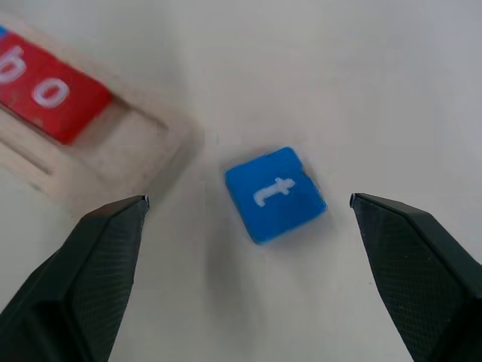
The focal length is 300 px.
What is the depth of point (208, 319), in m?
0.12
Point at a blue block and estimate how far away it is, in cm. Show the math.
Pixel: (275, 197)
Edges: (257, 157), (292, 228)
Apparent span = sqrt((292 - 257)^2 + (228 - 157)^2) = 79 px
Real span: about 3.5 cm
Distance = focal length * real span / apparent span = 300 * 3.5 / 79 = 13.3 cm
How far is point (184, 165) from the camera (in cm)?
14.4
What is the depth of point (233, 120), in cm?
15.3
